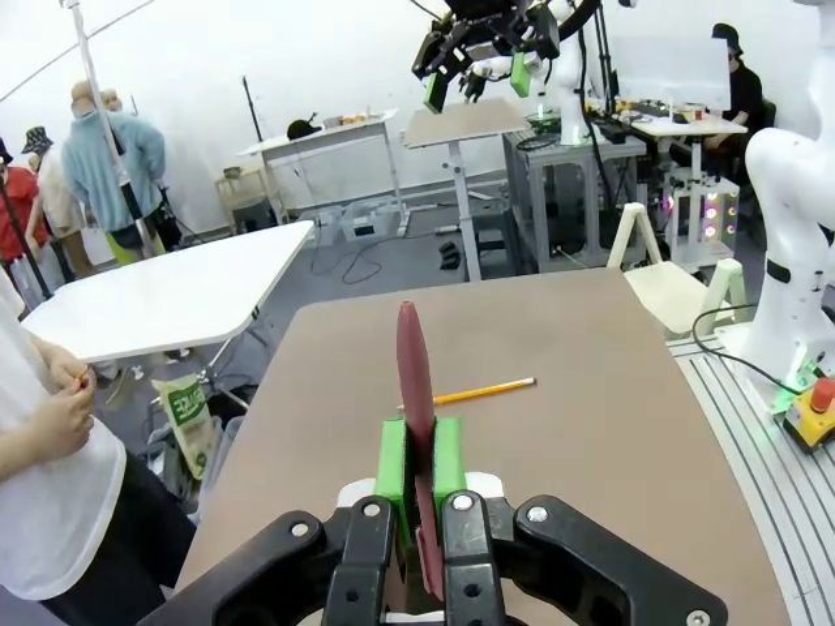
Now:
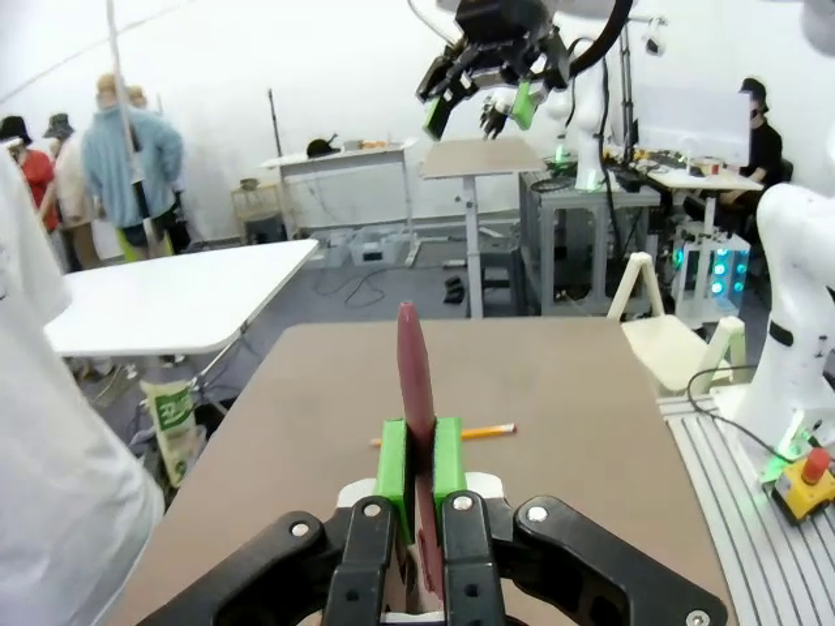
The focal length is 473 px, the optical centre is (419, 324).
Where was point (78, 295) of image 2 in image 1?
[77, 304]
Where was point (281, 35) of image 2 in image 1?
[249, 21]
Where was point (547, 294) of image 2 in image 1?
[542, 251]
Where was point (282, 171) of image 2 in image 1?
[264, 156]
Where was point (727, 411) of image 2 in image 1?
[733, 349]
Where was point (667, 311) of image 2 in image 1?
[664, 257]
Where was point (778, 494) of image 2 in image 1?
[789, 425]
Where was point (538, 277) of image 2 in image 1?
[532, 235]
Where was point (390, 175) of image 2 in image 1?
[373, 148]
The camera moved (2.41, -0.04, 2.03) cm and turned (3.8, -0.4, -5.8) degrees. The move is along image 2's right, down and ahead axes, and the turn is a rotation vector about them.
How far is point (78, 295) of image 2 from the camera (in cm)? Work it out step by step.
Same point in image 1: (77, 304)
Lens distortion: too large to triangulate
Depth by eye: about 125.4 cm
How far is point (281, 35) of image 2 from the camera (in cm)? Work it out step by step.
Same point in image 1: (249, 21)
Lens distortion: too large to triangulate
Depth by eye: about 360.6 cm
